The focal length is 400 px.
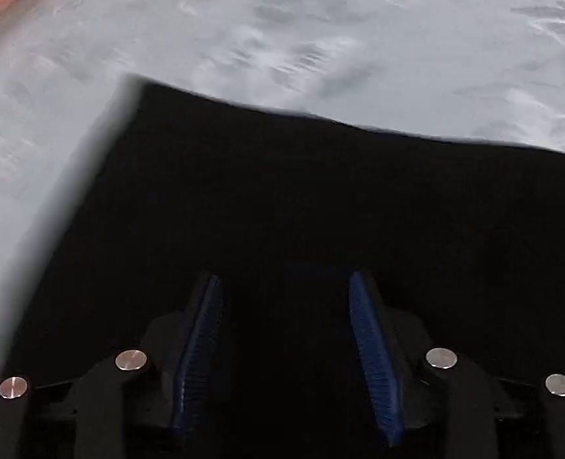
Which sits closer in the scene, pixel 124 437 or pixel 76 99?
pixel 124 437

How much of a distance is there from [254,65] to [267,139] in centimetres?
11.5

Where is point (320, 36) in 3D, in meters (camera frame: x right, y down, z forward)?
(0.029, -0.144, 0.279)

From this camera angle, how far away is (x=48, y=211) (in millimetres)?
245

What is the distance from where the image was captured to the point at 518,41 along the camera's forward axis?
0.22 m

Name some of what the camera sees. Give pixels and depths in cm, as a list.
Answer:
- black pants (415, 214): 15.5 cm

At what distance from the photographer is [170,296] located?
158 mm

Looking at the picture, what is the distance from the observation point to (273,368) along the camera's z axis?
134 mm

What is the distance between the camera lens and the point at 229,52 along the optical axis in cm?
29.8

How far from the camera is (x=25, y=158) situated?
29.4 centimetres

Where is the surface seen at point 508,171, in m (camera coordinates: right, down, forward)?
(0.098, -0.023, 0.155)

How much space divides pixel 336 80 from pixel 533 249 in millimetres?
161

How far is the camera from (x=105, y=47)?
0.38 m

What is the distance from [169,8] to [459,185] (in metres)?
0.39

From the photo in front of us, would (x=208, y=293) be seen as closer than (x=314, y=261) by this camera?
Yes

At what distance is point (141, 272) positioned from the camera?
0.551 ft

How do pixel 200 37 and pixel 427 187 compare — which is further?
pixel 200 37

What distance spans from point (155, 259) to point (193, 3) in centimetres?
33.9
